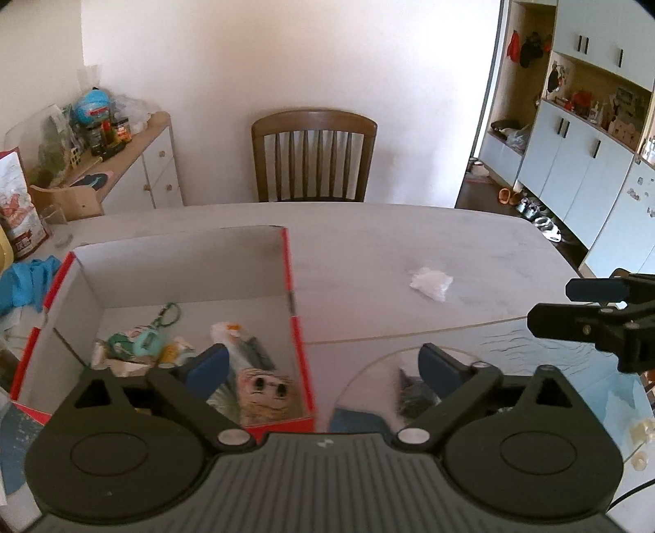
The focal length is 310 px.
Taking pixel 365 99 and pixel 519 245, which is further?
pixel 365 99

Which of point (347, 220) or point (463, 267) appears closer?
point (463, 267)

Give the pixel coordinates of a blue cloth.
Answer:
(25,281)

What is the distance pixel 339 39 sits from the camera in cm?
84.9

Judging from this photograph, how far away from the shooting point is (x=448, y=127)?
44.85 inches

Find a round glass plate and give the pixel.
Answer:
(369, 390)

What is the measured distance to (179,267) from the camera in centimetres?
33.6

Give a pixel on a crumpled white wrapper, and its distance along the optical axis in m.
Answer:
(430,283), 0.411 m

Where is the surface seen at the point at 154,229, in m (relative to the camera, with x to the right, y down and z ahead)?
(-0.305, -0.077, 0.487)

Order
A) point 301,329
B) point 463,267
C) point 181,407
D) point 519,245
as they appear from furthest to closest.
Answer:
1. point 519,245
2. point 463,267
3. point 301,329
4. point 181,407

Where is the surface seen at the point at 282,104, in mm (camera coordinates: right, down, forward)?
(-153, -616, 999)

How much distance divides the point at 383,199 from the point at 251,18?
952mm

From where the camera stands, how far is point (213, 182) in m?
1.16

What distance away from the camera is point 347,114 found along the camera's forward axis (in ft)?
3.23

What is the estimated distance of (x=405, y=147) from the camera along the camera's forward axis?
118.8cm

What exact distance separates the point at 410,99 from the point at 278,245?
103.5 centimetres

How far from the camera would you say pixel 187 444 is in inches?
2.08

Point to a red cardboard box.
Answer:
(287, 295)

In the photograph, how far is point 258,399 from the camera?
0.23 meters

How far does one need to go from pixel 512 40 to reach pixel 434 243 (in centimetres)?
294.0

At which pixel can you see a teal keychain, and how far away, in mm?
(150, 334), 273 mm

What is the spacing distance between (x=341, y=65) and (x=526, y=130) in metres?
2.13

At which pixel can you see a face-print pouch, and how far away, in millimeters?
(264, 388), 231 millimeters
